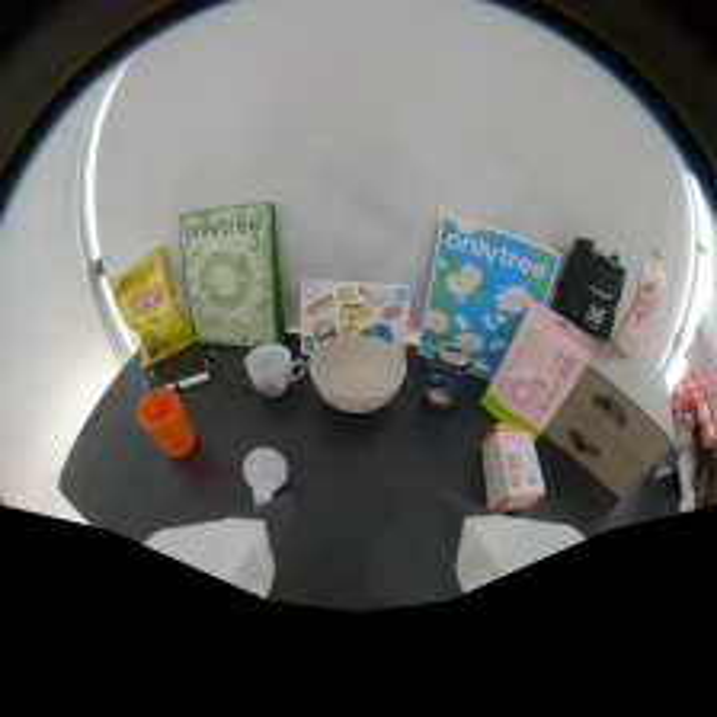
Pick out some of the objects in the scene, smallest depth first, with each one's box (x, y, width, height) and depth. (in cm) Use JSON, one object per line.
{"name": "orange and white box", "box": [480, 423, 64, 89], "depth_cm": 29.4}
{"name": "white light bulb", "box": [243, 448, 45, 58], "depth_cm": 30.1}
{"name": "orange cup", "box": [138, 387, 57, 71], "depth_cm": 34.6}
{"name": "pink package", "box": [480, 301, 115, 138], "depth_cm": 36.1}
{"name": "blue floral box", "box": [416, 214, 144, 164], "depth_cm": 41.5}
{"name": "yellow chip bag", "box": [109, 246, 86, 122], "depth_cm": 44.2}
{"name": "green onlytree box", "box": [179, 202, 106, 144], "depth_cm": 46.7}
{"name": "white mug", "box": [246, 346, 58, 51], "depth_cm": 47.7}
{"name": "beige bowl", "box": [310, 336, 97, 77], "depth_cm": 49.9}

